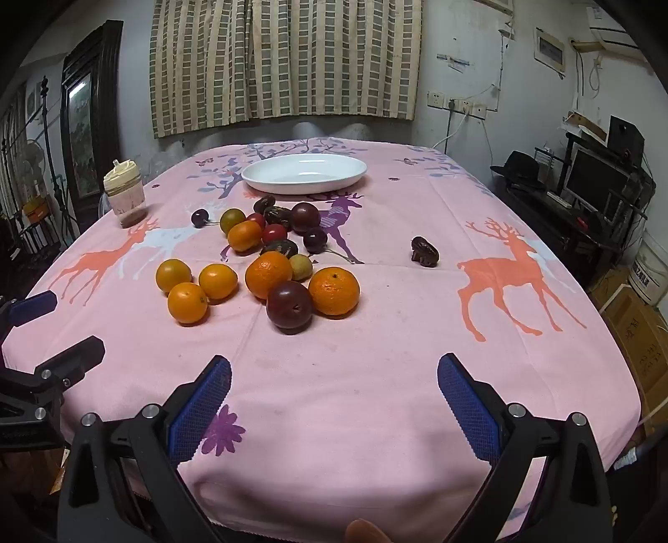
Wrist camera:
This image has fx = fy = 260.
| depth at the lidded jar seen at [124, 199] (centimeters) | 34.1 |
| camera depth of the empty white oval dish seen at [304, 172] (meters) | 0.536 |
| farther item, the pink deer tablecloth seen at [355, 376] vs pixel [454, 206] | pixel [454, 206] |
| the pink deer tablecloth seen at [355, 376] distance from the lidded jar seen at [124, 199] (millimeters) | 497 |
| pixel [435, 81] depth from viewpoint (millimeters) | 920 |
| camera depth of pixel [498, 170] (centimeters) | 105.5 |
